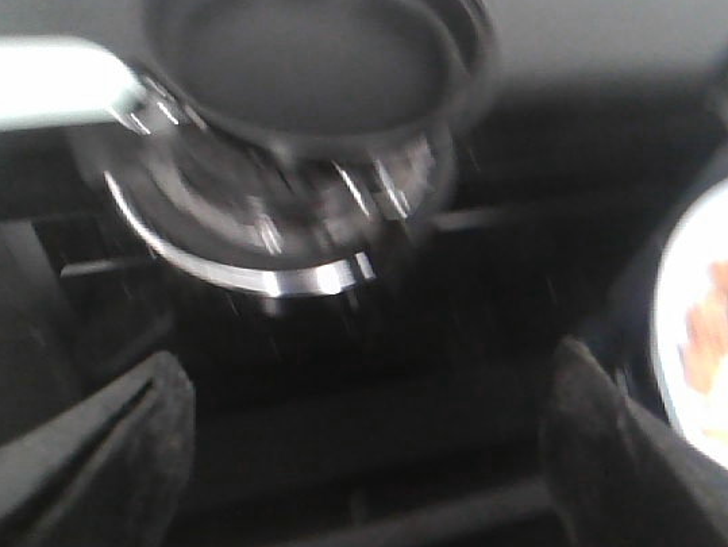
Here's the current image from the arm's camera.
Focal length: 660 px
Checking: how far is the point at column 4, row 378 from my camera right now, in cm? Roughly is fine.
About 29 cm.

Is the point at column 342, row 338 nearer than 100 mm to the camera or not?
No.

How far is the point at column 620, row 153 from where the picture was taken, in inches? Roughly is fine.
About 15 in.

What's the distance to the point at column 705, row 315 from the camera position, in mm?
About 304 mm.

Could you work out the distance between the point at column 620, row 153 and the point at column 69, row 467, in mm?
About 380 mm.

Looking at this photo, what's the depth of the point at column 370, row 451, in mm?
About 289 mm.

